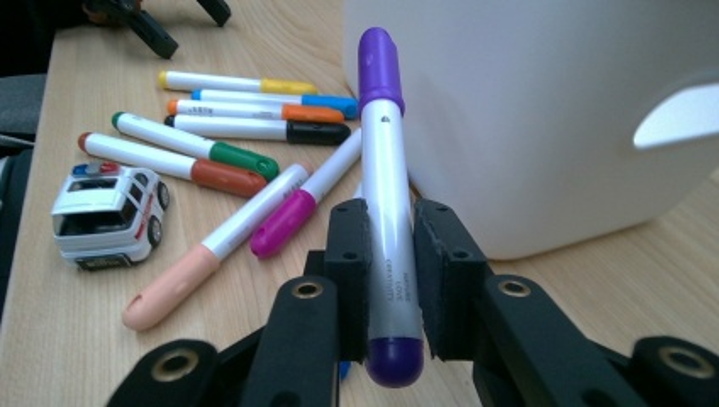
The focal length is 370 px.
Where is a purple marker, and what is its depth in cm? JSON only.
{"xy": [395, 355], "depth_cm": 8.2}
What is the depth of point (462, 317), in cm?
7.5
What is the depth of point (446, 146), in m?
0.19
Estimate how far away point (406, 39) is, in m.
0.20
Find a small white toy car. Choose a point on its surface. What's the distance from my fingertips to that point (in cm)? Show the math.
Where the fingertips would meet: pixel (387, 225), depth ≈ 11.2 cm
Small white toy car: pixel (111, 206), depth ≈ 17.2 cm
Ahead = object depth − fingertip depth = 17.2 − 11.2 = 6.0 cm
Right of the fingertips ≈ -12.5 cm
Down from the fingertips ≈ -0.5 cm
Total distance = √(ahead² + right² + down²) = √(6.0² + (-12.5)² + (-0.5)²) = 13.9 cm
